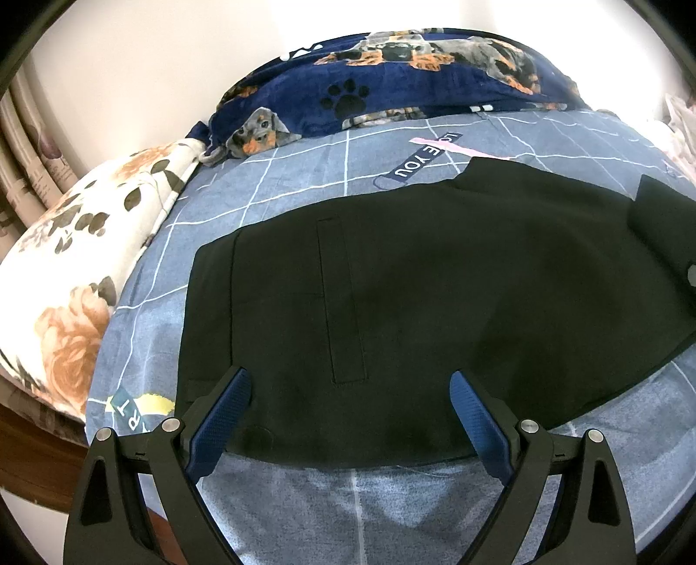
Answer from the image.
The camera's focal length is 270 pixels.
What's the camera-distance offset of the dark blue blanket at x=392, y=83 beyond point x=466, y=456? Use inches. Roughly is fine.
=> 8in
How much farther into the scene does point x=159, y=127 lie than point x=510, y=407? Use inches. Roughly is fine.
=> 14in
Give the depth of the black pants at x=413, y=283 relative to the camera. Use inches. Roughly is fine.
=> 6in
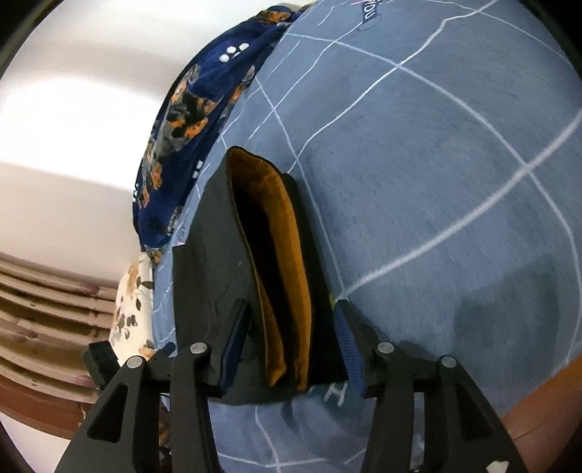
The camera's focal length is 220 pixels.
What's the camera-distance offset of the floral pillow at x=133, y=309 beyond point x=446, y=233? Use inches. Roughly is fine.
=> 25in
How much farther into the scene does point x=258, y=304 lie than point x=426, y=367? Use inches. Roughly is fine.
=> 2in
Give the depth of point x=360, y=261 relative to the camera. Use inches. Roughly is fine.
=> 5in
